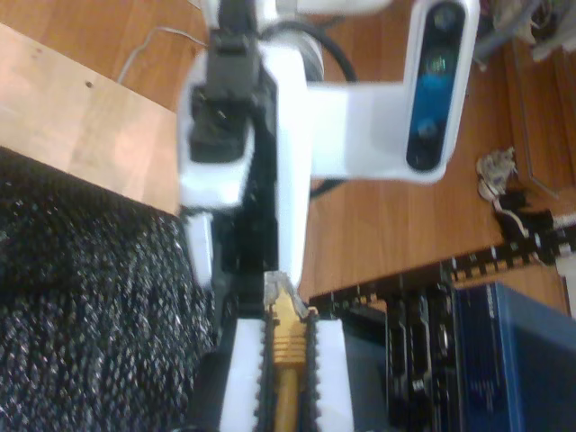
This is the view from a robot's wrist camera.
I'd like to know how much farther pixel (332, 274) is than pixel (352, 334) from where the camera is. 3.7 ft.
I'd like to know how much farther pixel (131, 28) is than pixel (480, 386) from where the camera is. 3.8 ft.
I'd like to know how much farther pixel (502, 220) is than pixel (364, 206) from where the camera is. 2.2 ft.
